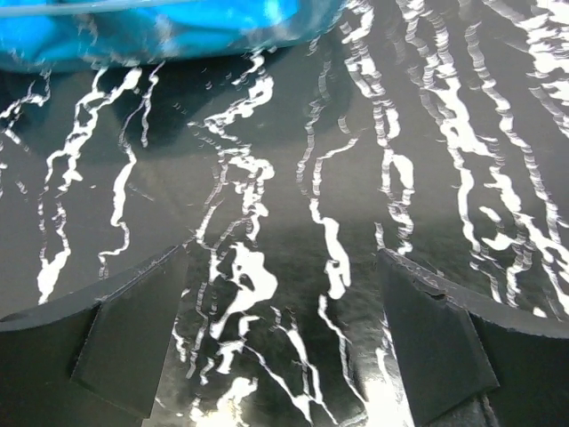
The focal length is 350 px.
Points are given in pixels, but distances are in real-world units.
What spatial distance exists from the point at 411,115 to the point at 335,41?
0.098 meters

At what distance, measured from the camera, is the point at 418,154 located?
25.2 centimetres

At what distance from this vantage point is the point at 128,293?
0.295 feet

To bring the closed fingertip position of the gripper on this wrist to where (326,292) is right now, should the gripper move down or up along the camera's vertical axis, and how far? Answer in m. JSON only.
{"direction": "down", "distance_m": 0.026}

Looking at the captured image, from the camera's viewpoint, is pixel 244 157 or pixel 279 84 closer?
pixel 244 157

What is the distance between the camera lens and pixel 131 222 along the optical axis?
0.748 ft

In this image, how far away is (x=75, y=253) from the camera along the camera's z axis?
0.219 m

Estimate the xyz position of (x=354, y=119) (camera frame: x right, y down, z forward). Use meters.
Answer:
(0.052, -0.074, 0.265)

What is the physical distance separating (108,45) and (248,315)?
0.219m

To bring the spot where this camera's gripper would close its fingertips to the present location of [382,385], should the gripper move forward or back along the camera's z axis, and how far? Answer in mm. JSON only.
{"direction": "back", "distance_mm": 44}

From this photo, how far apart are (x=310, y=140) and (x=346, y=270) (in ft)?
0.332

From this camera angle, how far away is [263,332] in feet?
0.655

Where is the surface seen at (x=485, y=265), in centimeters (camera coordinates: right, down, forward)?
(12.6, 3.1, 21.7)

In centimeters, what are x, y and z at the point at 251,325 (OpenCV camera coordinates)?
(-2.0, 6.3, 20.1)

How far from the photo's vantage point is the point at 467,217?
23.1cm

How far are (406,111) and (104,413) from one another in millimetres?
269

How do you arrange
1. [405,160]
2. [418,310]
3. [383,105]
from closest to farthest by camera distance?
1. [418,310]
2. [405,160]
3. [383,105]

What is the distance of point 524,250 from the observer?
222mm

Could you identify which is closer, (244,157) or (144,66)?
(244,157)

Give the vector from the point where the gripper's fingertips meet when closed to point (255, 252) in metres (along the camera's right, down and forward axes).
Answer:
(-0.017, 0.003, 0.071)

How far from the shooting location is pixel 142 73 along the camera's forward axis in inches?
11.19

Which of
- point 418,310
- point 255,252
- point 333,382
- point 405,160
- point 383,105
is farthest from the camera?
point 383,105

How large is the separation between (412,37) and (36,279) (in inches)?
13.54

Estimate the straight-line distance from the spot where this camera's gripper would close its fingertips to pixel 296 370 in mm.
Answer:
79

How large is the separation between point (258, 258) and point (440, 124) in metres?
0.173

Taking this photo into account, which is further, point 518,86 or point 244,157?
point 518,86

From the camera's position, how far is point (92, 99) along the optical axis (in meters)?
0.272
